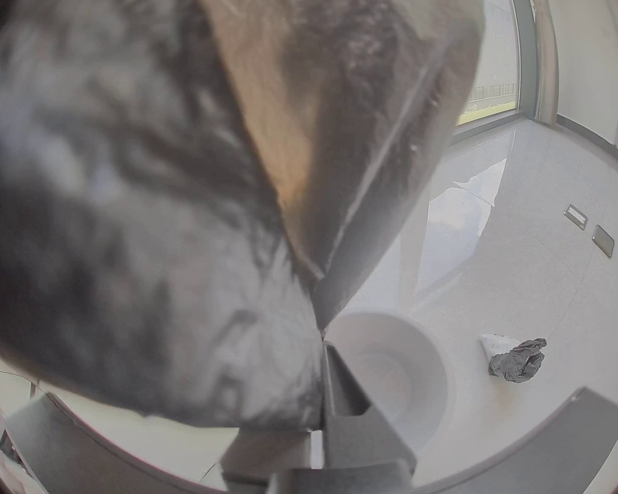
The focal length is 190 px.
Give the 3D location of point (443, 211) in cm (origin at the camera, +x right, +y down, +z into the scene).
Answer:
(49.8, -13.1, 62.5)

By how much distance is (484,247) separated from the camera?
47.8 cm

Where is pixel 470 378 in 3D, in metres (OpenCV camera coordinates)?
(0.366, 0.303, 0.307)

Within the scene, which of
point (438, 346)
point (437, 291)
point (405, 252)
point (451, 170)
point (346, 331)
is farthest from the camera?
point (451, 170)

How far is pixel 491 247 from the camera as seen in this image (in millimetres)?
467

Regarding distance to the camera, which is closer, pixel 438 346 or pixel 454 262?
pixel 438 346

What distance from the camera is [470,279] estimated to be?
1.446 ft

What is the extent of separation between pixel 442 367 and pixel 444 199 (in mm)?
689

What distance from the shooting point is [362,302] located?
51.9cm

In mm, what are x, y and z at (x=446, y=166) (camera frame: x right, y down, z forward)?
(676, -391, 781)

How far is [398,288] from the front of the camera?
0.510 meters

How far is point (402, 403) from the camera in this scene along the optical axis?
0.325 meters

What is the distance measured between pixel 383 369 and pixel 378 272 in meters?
0.271

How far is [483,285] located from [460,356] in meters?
0.209

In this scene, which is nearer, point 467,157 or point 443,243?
point 443,243

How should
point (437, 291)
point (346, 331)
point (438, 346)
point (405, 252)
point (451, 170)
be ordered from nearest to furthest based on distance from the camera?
point (438, 346) → point (346, 331) → point (437, 291) → point (405, 252) → point (451, 170)

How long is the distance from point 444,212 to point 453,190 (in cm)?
15.6

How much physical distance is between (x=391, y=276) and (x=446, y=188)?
49.9cm

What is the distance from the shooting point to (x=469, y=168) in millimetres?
724

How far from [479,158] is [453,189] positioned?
14.70 inches

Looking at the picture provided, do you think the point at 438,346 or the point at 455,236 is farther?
the point at 455,236

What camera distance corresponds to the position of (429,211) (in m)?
0.646

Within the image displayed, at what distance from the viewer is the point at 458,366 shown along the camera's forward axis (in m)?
0.336
